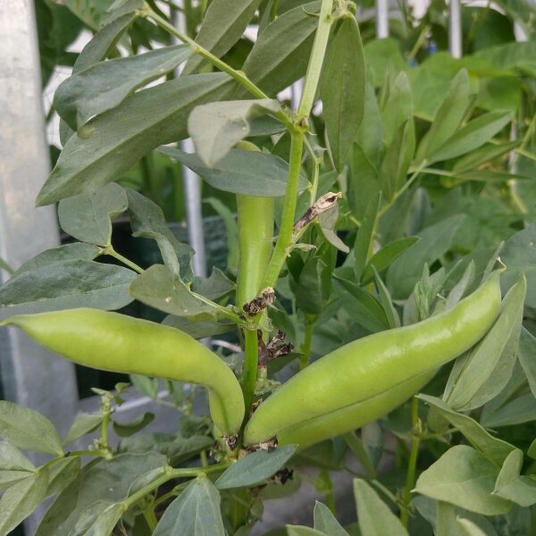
In terms of distance to the camera, between the metal pole at [191, 190] and the green leaf at [129, 134] the larger belongs to the metal pole.
Between the metal pole at [191, 190] and the plant stem at [288, 211], the distance is 318 mm.
The camera is separated from the plump bean pod at [372, 372] by 362 mm.
Between pixel [21, 372] and pixel [88, 357], the greater distance from the camera belongs to pixel [21, 372].
Looking through the camera, the plant stem at [288, 211] is about 365 mm away.
The z-distance from the camera to pixel [129, 119] is 360 mm.
From where the picture was taken, pixel [179, 99] is about 369 mm away.
